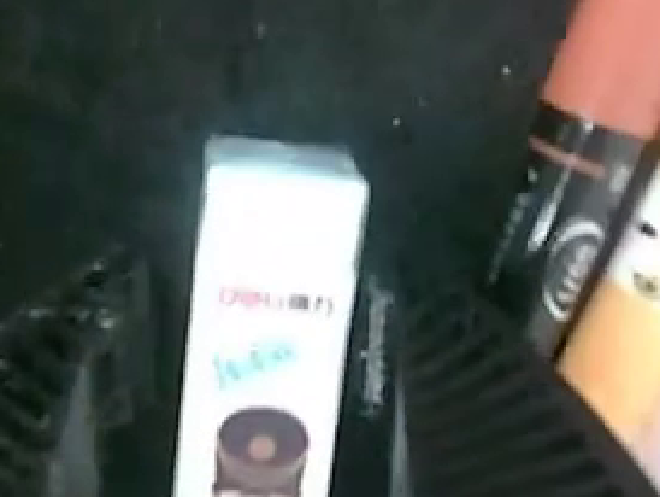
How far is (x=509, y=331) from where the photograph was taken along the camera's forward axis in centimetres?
11.5

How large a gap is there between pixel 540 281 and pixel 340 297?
0.021 metres

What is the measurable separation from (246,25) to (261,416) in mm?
41

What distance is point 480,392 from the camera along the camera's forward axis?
10.6cm

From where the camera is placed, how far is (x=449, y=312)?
0.116 meters

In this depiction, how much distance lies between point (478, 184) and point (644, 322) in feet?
0.074

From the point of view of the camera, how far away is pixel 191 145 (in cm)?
11.9

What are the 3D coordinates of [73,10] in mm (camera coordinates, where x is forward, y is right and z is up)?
(113, -27, 25)

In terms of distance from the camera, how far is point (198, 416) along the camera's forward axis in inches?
4.42

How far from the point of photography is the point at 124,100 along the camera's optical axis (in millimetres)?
117

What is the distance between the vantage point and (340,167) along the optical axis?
0.110m

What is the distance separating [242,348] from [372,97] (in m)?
0.031

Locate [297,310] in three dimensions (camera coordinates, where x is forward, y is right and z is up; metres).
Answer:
(0.109, -0.003, -0.006)

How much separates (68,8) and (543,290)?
58mm

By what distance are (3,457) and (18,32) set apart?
4.5 centimetres

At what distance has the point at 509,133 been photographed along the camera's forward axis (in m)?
0.121

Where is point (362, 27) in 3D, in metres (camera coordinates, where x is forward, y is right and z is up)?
(0.116, 0.004, 0.024)

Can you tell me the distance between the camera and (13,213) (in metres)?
0.120
